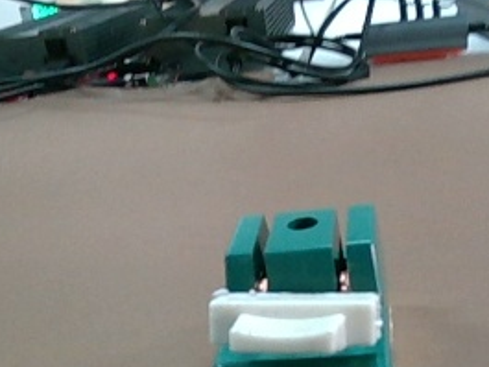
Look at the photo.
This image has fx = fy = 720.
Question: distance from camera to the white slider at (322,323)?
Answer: It's about 155 millimeters away.

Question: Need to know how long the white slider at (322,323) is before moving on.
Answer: About 38 millimeters, I think.

